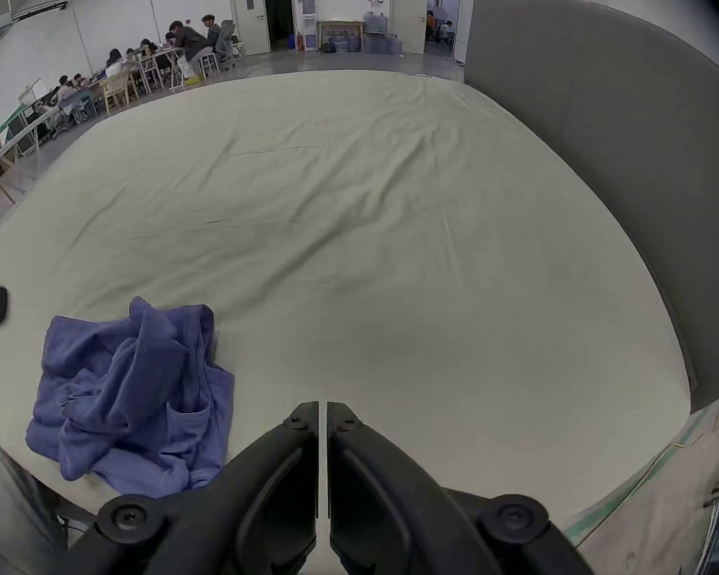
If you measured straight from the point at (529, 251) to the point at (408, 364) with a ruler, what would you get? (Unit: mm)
About 263 millimetres apart.
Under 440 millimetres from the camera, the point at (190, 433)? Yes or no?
Yes
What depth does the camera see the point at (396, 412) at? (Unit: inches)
8.8 inches.
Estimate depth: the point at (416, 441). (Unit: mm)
Somewhere near 210 millimetres.
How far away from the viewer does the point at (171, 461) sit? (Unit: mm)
Maybe 162 millimetres.
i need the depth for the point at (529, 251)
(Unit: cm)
Estimated at 35.7 centimetres.
